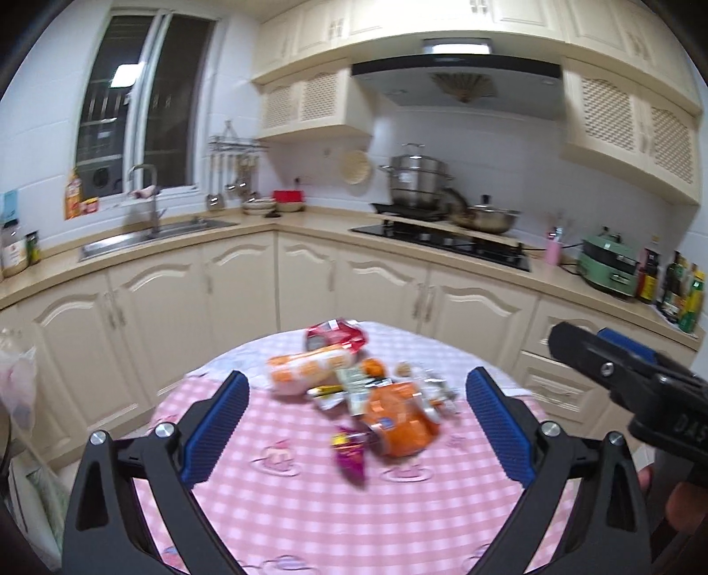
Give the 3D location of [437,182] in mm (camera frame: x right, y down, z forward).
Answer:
(366, -510, 1120)

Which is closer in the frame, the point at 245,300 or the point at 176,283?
the point at 176,283

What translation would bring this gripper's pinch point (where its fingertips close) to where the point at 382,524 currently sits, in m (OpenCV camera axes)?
(0.026, 0.189, 0.065)

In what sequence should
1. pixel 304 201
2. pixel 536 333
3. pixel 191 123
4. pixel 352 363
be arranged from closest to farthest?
1. pixel 352 363
2. pixel 536 333
3. pixel 191 123
4. pixel 304 201

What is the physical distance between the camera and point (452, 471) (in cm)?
25.6

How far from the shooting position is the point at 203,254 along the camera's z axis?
1.029 metres

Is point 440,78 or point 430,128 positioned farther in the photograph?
point 430,128

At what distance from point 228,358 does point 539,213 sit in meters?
1.428

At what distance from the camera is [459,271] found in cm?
89.3

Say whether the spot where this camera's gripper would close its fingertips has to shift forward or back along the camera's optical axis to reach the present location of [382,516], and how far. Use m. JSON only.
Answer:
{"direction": "forward", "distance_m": 0.073}

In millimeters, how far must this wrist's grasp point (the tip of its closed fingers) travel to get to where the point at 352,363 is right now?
259

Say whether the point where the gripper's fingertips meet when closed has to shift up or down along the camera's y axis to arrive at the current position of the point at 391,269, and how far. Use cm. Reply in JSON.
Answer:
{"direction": "up", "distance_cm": 13.7}

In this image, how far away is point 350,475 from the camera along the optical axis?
0.253 meters

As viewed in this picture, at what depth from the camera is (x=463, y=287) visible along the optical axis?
90.0 centimetres

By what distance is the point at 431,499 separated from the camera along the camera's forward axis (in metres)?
0.222

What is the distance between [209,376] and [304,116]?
1550 millimetres

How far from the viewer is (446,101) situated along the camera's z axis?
1.128m

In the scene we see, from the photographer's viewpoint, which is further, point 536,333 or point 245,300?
point 245,300

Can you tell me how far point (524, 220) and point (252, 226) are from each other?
1355 millimetres

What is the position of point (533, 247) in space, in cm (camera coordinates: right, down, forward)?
(90.3, -24.3, 116.0)

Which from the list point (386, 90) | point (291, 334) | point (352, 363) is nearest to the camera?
point (352, 363)

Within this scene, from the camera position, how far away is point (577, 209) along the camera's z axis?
970 mm

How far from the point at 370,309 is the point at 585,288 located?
2.883ft

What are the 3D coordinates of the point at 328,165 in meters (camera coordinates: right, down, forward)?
(-0.192, -0.902, 1.727)

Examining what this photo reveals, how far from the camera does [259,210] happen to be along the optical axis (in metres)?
1.652

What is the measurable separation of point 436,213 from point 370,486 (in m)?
1.086

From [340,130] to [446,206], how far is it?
803mm
